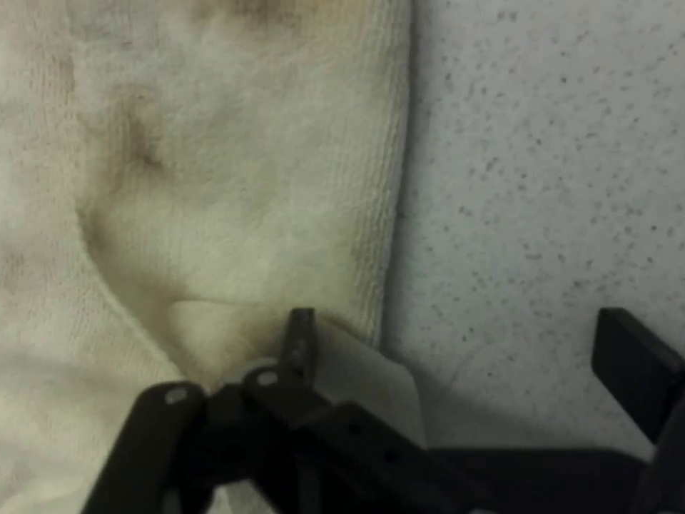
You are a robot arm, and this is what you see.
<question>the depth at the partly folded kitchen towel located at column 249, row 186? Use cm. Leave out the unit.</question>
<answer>17.1</answer>
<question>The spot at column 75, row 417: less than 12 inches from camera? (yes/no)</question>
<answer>Yes.</answer>
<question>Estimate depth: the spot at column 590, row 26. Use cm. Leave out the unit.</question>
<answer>13.7</answer>
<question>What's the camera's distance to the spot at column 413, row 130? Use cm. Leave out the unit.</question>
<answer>15.6</answer>
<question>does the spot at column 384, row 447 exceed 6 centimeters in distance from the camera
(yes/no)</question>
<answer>Yes.</answer>
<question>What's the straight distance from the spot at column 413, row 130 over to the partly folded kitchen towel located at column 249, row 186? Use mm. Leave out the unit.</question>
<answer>56</answer>
